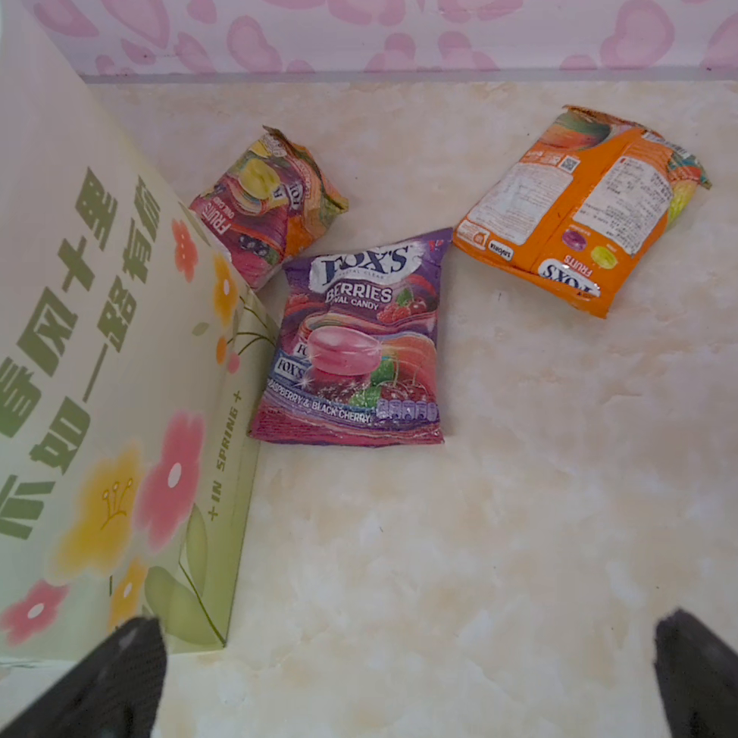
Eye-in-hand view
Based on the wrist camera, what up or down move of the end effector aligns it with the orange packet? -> Shift 14 mm up to line up.
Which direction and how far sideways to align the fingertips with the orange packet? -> That's 120 mm right.
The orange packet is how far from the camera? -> 357 mm.
